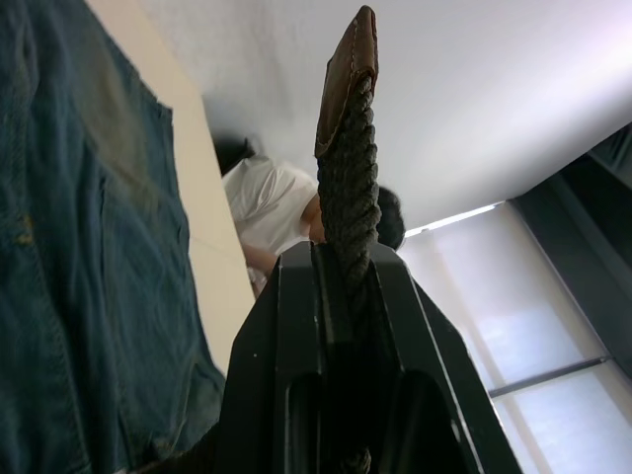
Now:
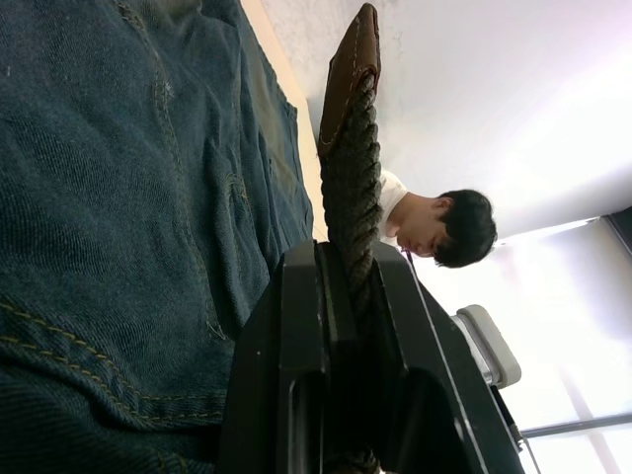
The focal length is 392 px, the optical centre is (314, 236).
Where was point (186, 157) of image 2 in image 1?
out of view
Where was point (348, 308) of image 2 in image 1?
on the gripper
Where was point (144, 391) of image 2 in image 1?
out of view
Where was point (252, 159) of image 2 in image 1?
[51, 185]
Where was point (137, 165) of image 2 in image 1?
out of view
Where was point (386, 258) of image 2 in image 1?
on the gripper
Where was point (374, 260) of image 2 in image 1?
on the gripper
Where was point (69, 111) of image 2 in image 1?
out of view
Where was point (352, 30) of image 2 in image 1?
on the gripper
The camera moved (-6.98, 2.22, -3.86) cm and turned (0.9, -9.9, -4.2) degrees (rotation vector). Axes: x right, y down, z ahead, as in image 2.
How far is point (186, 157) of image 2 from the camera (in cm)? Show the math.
In image 1: out of view, so can't triangulate
Depth by eye ≈ 21.4 cm
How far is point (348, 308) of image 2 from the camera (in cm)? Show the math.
In image 1: it moves with the camera, so can't triangulate
Depth by eye ≈ 6.8 cm
